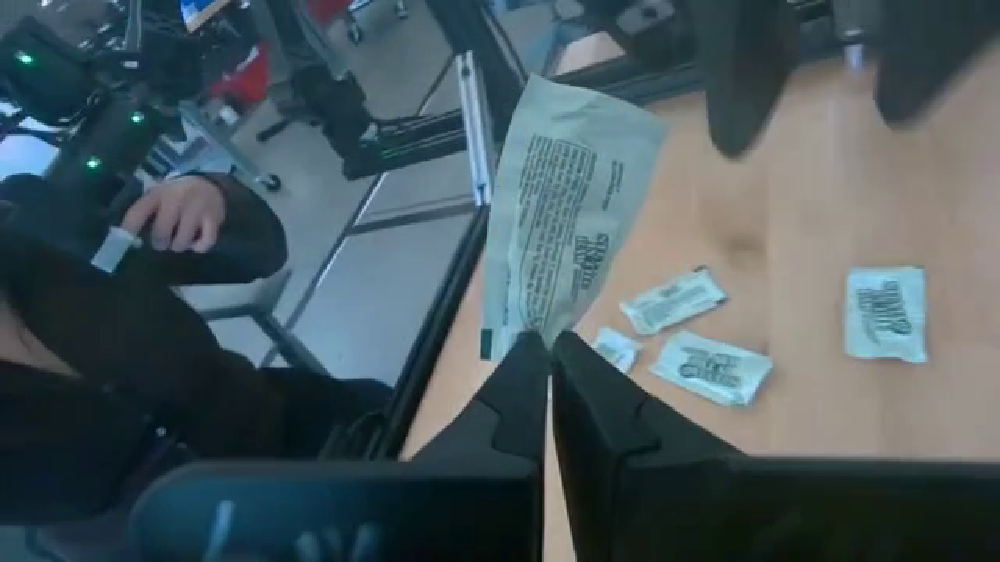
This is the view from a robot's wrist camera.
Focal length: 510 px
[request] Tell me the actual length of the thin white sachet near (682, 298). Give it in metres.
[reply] 0.059 m.
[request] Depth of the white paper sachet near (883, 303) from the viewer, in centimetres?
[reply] 26.6 cm.
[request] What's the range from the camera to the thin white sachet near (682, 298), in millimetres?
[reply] 330 mm.
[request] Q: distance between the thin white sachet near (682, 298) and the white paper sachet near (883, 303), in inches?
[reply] 4.2 in.
